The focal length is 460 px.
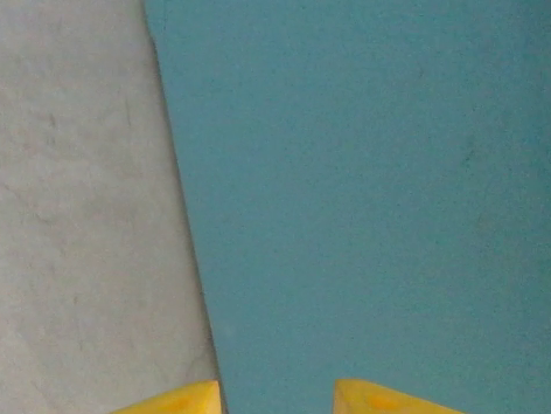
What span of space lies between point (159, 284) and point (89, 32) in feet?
0.379

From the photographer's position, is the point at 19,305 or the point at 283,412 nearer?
the point at 19,305

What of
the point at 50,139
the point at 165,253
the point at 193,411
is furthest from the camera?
the point at 165,253

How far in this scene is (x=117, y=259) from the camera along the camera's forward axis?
0.634 feet

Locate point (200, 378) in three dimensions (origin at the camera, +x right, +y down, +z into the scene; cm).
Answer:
(-3.6, 8.1, 21.2)

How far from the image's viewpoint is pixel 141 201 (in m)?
0.207

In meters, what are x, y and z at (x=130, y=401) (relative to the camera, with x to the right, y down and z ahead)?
(-0.060, 0.081, 0.185)

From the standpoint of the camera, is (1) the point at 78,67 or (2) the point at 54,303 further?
(1) the point at 78,67

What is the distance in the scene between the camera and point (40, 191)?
17.6 cm

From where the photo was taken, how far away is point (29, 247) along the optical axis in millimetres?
170

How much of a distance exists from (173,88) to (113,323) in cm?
10.8

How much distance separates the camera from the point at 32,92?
0.593 feet

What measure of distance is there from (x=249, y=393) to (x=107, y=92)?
0.479 ft

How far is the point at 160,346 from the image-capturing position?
20.0 cm

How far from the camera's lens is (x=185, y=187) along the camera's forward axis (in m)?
0.213

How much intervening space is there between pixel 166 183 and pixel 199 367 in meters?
0.089

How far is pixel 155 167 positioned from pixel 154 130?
18 millimetres

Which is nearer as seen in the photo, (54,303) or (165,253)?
(54,303)

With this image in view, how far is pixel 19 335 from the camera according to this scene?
0.161 meters

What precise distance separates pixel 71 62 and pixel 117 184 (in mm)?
54

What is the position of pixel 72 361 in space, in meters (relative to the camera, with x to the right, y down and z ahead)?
(-0.078, 0.060, 0.172)

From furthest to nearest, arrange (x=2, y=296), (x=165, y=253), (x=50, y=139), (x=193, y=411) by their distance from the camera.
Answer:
(x=165, y=253)
(x=50, y=139)
(x=2, y=296)
(x=193, y=411)

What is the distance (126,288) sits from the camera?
194mm
